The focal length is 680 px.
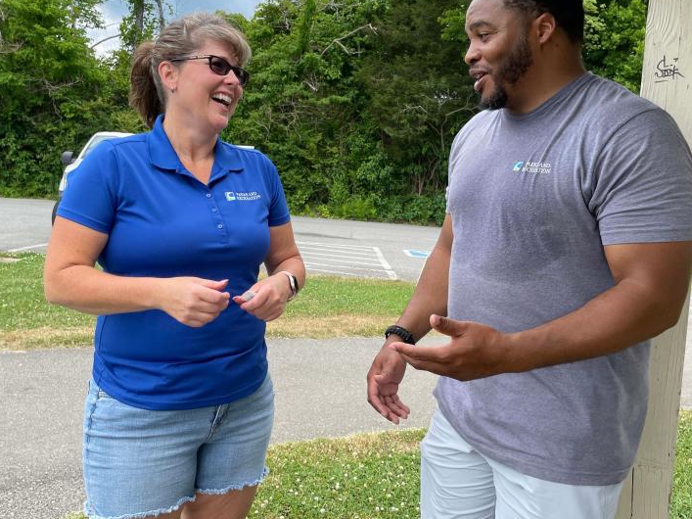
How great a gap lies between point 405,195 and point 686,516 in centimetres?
2039

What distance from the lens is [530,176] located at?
1738 millimetres

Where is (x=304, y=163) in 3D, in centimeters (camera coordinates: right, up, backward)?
(-145, 342, -2385)

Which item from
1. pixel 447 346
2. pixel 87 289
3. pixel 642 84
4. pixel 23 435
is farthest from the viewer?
pixel 23 435

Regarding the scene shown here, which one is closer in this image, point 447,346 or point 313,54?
point 447,346

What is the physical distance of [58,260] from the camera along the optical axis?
184 cm

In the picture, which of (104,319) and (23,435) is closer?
(104,319)

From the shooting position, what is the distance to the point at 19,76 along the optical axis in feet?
77.6

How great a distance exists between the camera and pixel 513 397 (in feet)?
5.93

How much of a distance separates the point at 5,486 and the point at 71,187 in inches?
97.4

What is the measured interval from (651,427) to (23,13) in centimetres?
2632

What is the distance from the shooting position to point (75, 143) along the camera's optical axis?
24.1 m

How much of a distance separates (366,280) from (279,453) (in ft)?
20.2

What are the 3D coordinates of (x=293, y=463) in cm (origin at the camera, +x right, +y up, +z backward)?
(-30, -117, -396)

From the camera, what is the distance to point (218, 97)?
2.06 meters

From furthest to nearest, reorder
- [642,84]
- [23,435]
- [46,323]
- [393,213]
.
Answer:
[393,213], [46,323], [23,435], [642,84]

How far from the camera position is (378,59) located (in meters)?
23.6

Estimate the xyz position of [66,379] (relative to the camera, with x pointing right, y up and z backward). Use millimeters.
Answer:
(-2135, -910, -5221)

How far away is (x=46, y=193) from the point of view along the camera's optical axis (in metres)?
23.8

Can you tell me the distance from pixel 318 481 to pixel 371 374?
171cm

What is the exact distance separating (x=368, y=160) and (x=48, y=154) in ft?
37.4

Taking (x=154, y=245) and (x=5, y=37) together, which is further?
(x=5, y=37)

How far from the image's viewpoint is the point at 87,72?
2414 centimetres
